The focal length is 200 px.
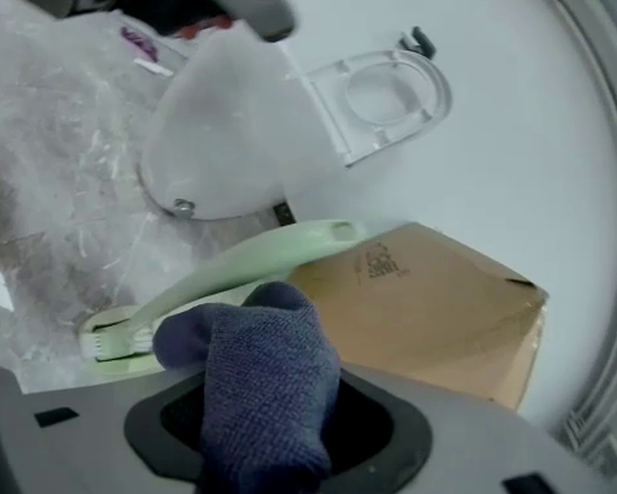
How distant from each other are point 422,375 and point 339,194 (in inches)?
33.86

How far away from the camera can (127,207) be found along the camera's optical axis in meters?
0.33

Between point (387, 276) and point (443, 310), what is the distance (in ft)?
0.64

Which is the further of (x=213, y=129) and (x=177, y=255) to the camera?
(x=177, y=255)

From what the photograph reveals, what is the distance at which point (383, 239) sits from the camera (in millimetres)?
821

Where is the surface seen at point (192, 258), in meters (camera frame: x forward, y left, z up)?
(0.460, 0.302, -0.026)

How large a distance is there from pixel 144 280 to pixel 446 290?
22.71 inches

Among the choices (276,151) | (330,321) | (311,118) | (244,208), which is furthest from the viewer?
(244,208)

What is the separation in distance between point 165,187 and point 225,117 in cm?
22.6

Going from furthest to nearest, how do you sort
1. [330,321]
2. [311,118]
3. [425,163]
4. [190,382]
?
[425,163] > [330,321] > [311,118] > [190,382]

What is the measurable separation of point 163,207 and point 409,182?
98.7 centimetres

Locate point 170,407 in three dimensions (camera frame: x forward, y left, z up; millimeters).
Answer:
(46, 47, -57)

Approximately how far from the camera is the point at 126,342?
18.9cm

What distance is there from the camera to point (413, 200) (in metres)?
0.90

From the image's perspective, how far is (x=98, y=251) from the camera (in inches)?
9.45

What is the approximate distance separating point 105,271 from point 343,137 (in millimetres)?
745

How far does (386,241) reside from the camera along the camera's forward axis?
0.77m

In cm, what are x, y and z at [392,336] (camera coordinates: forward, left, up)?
(28.1, -13.4, -13.5)

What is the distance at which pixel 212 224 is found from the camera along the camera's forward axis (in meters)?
0.58

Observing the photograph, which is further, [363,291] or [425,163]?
[425,163]

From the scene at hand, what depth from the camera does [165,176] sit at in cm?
34.4

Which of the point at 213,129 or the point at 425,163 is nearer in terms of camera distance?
the point at 213,129

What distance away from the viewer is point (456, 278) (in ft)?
1.07
